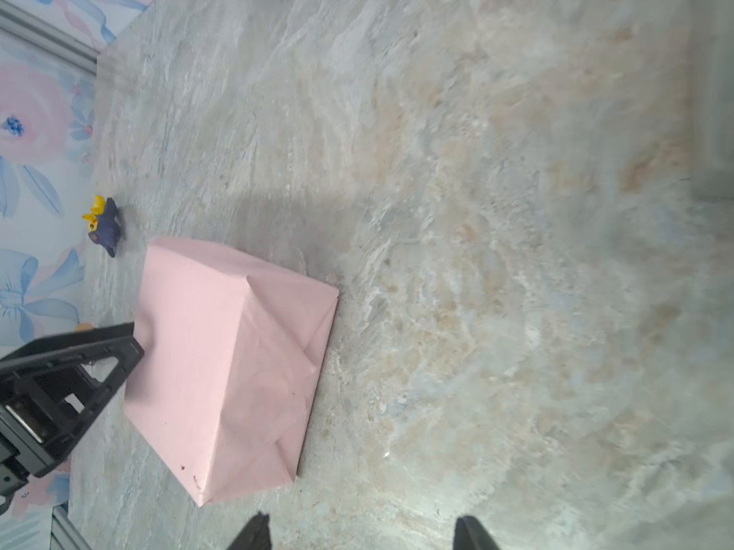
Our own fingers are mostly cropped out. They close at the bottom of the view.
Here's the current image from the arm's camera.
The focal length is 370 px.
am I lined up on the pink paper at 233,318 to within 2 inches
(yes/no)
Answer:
No
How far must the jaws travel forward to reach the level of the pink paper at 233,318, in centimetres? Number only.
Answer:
13.4
